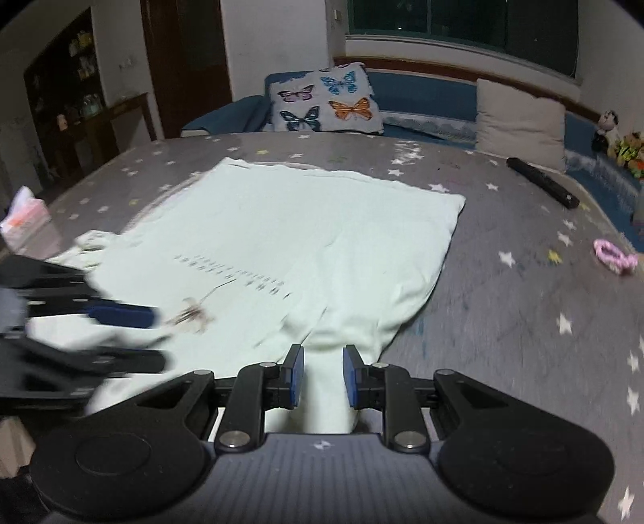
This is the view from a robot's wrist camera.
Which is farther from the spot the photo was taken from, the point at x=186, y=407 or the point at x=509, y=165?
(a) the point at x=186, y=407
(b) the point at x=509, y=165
b
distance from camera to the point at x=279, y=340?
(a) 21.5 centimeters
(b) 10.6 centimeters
a
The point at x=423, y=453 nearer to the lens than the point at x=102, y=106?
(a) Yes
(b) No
a
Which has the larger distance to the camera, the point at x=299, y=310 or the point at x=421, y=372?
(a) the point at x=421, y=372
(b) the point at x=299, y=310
b
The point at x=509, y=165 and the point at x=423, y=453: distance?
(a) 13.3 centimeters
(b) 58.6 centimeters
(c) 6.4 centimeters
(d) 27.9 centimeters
b
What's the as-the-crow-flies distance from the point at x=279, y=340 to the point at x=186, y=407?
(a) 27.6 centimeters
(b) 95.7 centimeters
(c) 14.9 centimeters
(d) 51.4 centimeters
c
